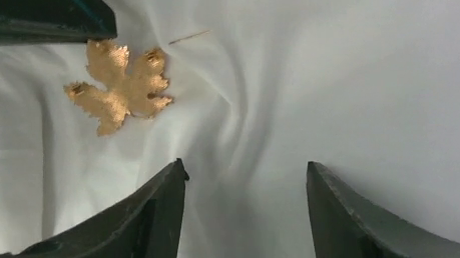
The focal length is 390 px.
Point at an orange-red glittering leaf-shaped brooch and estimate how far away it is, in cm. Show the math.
Location: (130, 93)
Opposite edges: (70, 99), (164, 62)
Apparent span = √((164 − 70)² + (99 − 62)²) = 101 px
Physical span ≈ 4.6 cm
Distance = focal length × physical span / apparent span = 390 × 4.6 / 101 = 17.8 cm
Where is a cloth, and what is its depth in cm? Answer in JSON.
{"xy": [387, 43], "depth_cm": 15.1}
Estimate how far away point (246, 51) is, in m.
0.17
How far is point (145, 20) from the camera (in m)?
0.18
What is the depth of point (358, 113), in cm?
15.0
